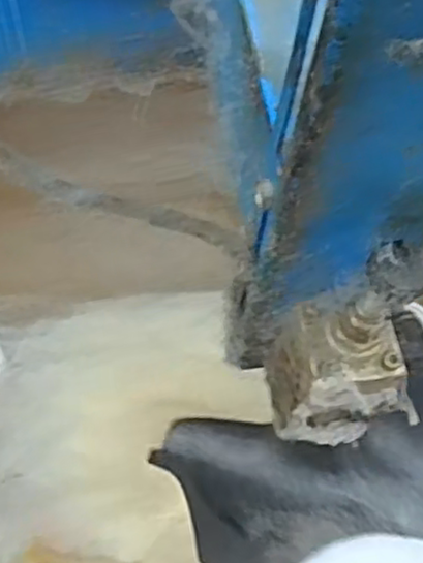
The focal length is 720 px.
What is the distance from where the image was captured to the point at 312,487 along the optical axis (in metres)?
0.421

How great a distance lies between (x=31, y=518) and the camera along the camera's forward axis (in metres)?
0.601

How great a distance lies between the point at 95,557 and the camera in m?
0.589

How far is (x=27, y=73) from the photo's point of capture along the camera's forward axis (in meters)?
0.414

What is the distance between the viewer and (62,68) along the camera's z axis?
1.360ft

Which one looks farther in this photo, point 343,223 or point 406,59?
point 343,223

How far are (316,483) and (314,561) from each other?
0.129ft

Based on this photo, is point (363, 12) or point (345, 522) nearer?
point (363, 12)

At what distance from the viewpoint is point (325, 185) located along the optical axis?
0.692ft

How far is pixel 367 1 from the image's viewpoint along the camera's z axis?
14.7 cm

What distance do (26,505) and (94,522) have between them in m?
0.057

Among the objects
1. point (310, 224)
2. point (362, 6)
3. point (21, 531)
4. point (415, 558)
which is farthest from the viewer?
point (21, 531)

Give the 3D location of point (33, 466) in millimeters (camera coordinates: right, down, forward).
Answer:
(-149, 152, 615)

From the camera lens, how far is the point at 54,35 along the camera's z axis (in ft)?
1.284

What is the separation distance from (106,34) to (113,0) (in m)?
0.025

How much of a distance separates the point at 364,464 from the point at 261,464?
0.058 m

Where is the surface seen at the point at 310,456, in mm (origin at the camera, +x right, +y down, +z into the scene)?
(56, 98, 430)

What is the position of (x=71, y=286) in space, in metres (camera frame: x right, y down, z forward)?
(-0.145, 0.005, 0.749)

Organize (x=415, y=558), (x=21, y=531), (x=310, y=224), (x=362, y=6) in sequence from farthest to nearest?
(x=21, y=531)
(x=415, y=558)
(x=310, y=224)
(x=362, y=6)

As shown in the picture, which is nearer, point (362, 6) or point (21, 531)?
point (362, 6)

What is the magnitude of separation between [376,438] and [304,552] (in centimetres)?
7.4

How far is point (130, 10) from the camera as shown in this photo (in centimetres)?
38.4

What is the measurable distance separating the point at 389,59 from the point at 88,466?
52.7 centimetres
